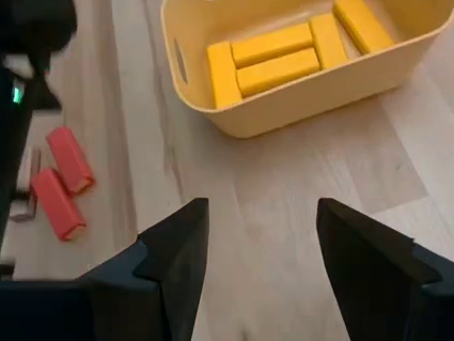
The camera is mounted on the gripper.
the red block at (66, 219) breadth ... 2.6 centimetres.
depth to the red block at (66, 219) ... 31.0 centimetres.
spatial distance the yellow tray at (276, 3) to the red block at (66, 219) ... 28.1 centimetres.
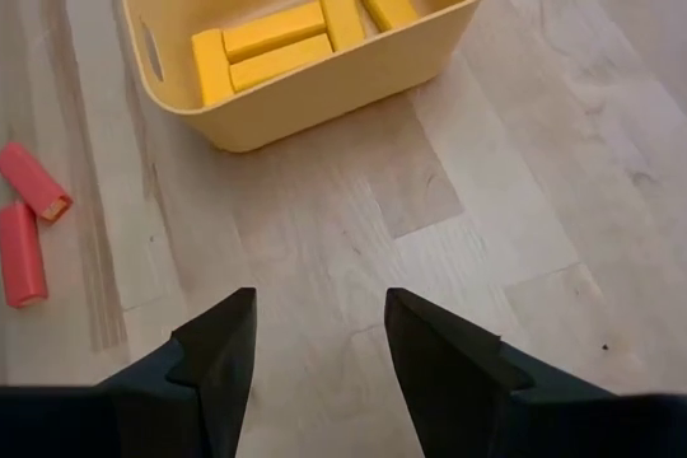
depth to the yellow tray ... 22.9 centimetres.
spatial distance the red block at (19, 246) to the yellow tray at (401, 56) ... 28.6 centimetres.
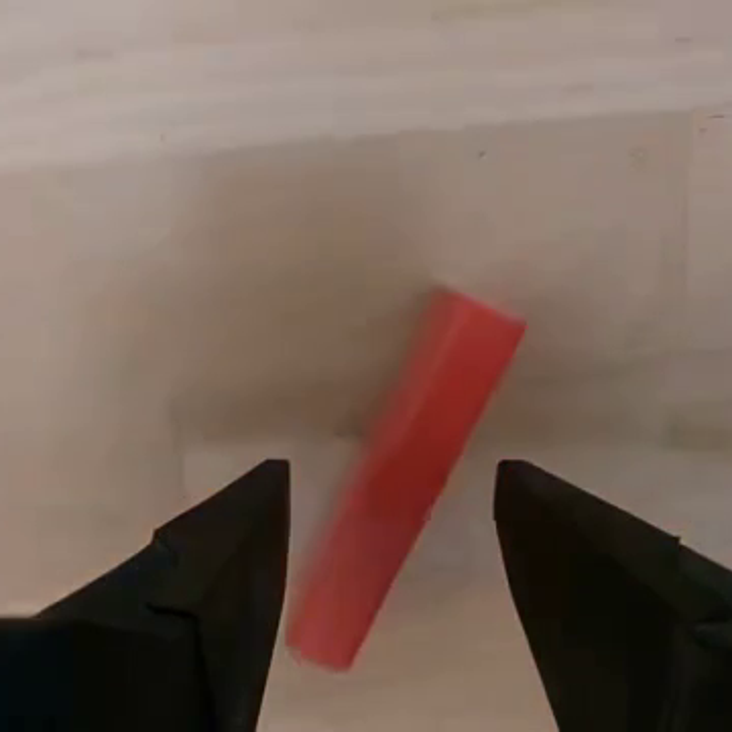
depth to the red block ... 12.3 centimetres.
